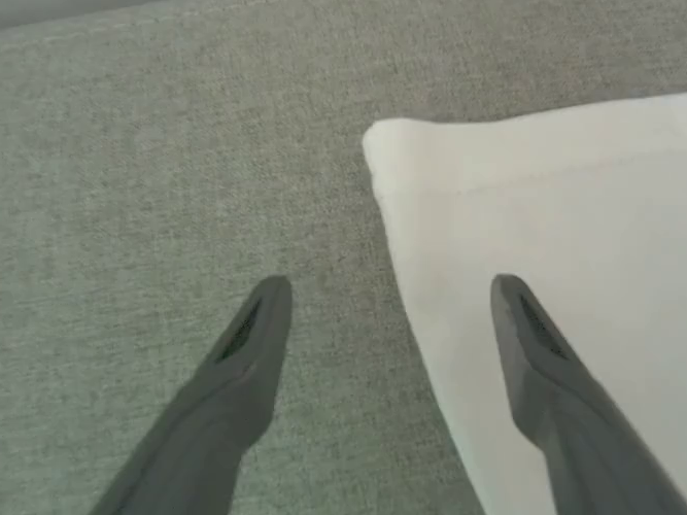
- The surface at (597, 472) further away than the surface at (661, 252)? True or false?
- false
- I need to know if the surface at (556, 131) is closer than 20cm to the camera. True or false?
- true
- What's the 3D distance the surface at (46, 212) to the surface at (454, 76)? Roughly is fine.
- about 12cm
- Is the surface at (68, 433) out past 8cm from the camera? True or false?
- true
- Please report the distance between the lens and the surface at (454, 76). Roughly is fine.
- about 14cm
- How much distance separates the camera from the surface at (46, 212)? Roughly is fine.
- about 14cm
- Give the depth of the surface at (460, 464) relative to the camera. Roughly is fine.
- about 12cm
